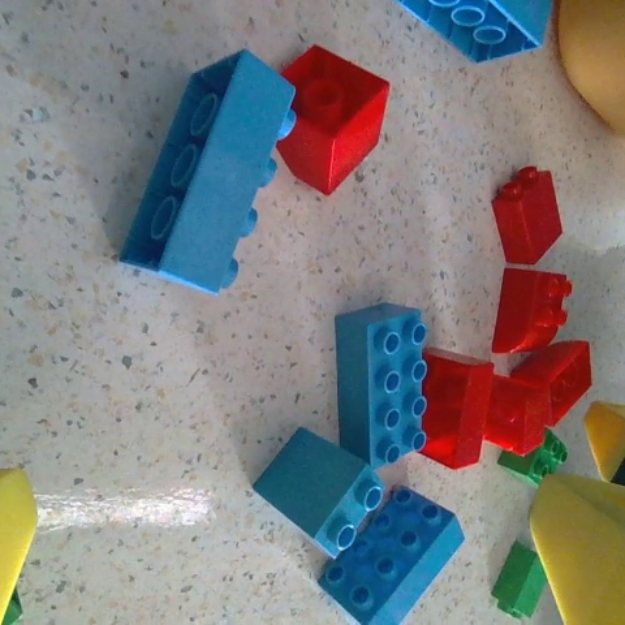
[request] Which side edge of the image is the blue studded plastic brick at x=194, y=214 not nearer to than the red lego at x=340, y=103, right or left?
[reply] right
[request] To make the red lego at x=340, y=103 bump the blue studded plastic brick at x=194, y=214 by a sideways shove, should the shove go leftward or rightward, as the camera sees it?
[reply] leftward
[request] Under the rule 'ignore the blue studded plastic brick at x=194, y=214 unless it is the nearer of it and the long blue lego at x=376, y=580 to the lens', is the blue studded plastic brick at x=194, y=214 ignored?
[reply] no
[request] For which would a laser rangefinder at the camera measure a shorter light flight time: the long blue lego at x=376, y=580 or the blue studded plastic brick at x=194, y=214?
[reply] the blue studded plastic brick
